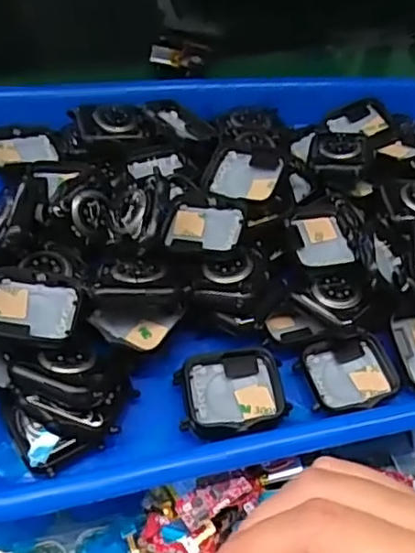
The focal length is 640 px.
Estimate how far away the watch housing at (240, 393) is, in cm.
28.0
